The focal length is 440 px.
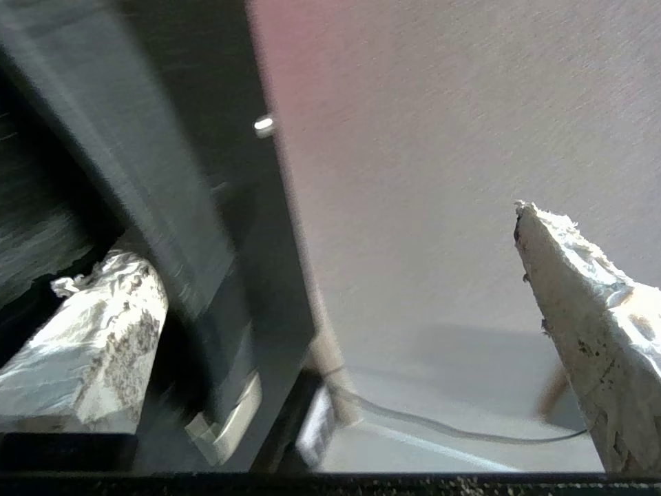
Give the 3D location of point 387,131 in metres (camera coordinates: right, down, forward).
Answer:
(0.036, -0.073, 0.278)

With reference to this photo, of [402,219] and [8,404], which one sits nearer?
[8,404]

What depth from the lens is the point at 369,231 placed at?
0.360 metres

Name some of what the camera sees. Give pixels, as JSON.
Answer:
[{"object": "bag", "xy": [182, 171]}]

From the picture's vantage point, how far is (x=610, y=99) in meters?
0.220

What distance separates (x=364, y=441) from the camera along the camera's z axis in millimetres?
737

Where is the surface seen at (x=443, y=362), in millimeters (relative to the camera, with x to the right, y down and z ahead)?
(128, 129, 501)

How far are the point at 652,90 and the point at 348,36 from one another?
15.1cm

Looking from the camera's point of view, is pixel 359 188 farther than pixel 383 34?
Yes

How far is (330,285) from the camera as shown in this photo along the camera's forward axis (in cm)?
44.5

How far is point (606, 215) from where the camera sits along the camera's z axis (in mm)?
274

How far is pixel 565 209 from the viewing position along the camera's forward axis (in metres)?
0.280

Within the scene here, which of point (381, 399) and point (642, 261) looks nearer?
point (642, 261)

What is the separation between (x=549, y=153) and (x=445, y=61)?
0.081 meters

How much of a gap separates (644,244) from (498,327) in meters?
0.155

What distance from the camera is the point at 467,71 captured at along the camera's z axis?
23.1 centimetres

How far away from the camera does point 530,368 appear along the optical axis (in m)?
0.450

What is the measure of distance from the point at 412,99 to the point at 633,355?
0.685 ft
